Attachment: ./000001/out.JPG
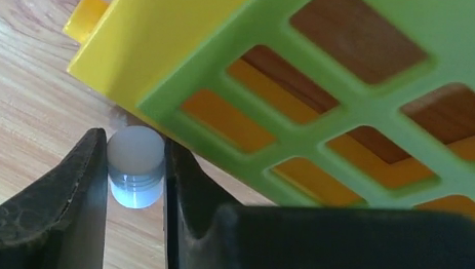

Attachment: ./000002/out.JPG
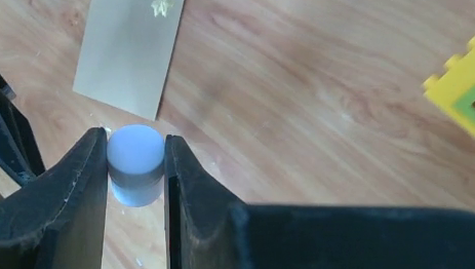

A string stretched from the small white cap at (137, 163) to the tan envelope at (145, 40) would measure twenty-eight centimetres.
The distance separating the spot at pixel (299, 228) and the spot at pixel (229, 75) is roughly thirty-three centimetres.
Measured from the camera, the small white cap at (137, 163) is fourteen centimetres away.
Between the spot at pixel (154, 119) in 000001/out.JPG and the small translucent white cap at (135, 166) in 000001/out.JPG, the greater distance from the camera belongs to the small translucent white cap at (135, 166) in 000001/out.JPG.
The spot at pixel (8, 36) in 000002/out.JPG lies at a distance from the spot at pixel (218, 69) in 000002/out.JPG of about twenty-eight centimetres.
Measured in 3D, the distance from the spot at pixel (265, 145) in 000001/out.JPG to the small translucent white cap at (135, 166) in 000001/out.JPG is six centimetres.
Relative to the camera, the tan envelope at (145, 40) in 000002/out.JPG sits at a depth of thirty-nine centimetres.
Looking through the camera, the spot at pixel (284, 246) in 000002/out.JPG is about three centimetres away.
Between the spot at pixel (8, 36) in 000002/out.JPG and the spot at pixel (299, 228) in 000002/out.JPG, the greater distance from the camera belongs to the spot at pixel (8, 36) in 000002/out.JPG.
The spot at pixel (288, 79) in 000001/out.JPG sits eight centimetres from the camera.
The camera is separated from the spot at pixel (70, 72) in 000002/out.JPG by forty-three centimetres.
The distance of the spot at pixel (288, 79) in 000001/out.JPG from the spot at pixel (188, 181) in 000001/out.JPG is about three centimetres.
